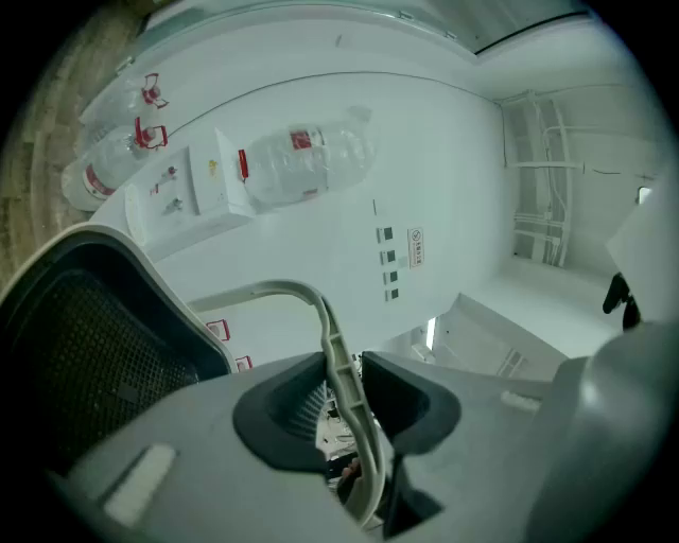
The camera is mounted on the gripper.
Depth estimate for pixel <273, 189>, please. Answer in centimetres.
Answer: That's 49.5 centimetres.
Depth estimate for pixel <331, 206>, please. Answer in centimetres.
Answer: That's 71.2 centimetres.
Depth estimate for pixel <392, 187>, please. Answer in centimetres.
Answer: That's 74.8 centimetres.
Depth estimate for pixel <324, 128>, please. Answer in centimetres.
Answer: That's 38.3 centimetres.
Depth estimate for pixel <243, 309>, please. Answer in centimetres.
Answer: That's 76.1 centimetres.
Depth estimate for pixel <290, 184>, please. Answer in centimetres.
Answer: That's 48.6 centimetres.
